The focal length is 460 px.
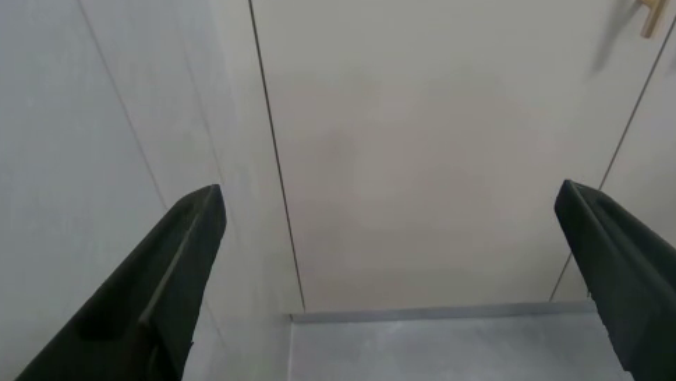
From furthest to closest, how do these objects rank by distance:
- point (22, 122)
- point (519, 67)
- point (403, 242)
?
1. point (403, 242)
2. point (519, 67)
3. point (22, 122)

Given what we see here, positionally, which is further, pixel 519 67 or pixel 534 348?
pixel 534 348

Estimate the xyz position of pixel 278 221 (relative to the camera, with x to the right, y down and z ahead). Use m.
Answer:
(-0.077, 0.041, 0.593)

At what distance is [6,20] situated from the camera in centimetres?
16.0

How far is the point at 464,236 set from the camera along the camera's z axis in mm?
587

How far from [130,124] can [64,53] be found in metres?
0.055

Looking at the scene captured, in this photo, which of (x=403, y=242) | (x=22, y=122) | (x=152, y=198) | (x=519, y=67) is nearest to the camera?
(x=22, y=122)

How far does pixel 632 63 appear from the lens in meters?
0.434

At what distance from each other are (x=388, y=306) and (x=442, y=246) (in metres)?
0.159

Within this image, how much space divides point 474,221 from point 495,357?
0.298 meters

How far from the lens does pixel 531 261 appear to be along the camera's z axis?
62.3 centimetres

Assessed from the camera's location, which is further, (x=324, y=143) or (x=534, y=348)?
(x=534, y=348)

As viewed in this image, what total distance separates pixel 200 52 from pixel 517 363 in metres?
0.661

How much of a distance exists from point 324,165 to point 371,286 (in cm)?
23.1

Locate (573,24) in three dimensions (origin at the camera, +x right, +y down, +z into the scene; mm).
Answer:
(215, -151, 410)

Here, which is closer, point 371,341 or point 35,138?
point 35,138

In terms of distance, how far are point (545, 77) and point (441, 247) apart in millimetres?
254

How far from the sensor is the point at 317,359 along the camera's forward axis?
0.733 m

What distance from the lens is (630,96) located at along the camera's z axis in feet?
1.500

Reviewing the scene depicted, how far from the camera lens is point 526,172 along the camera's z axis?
520mm

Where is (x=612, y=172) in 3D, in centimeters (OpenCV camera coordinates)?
(32.6, -2.2, 52.1)

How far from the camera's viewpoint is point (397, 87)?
17.74 inches

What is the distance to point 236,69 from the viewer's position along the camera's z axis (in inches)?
17.95
